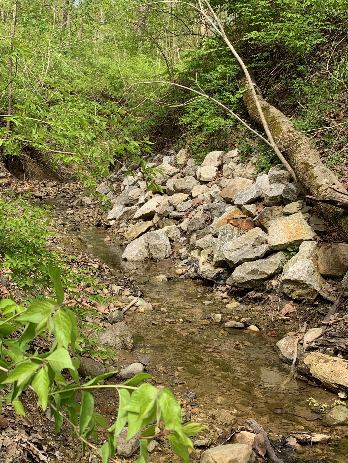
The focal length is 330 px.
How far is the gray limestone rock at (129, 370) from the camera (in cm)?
377.0
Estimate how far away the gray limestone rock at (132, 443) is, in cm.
267.6
